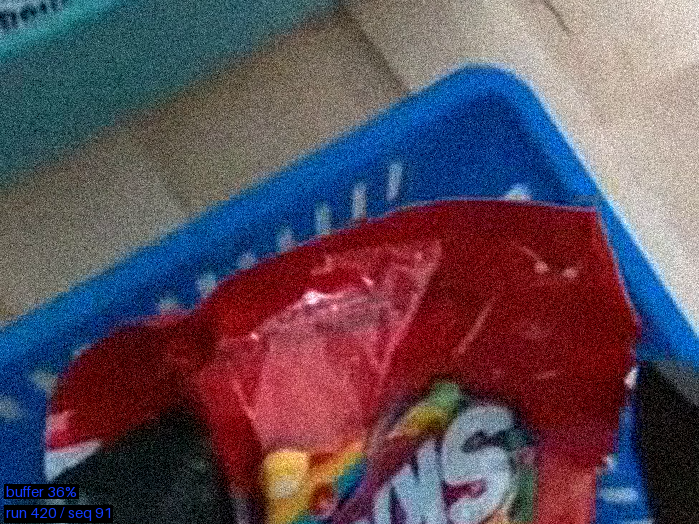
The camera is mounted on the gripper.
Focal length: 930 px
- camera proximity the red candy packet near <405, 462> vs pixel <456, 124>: the red candy packet near <405, 462>
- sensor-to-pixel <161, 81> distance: 17.1 centimetres
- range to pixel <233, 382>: 8.9 centimetres
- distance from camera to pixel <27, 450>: 15.5 centimetres
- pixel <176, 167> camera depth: 19.2 centimetres
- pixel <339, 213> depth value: 14.9 centimetres
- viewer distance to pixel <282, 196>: 13.6 centimetres
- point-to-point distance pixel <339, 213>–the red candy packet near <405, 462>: 6.1 centimetres
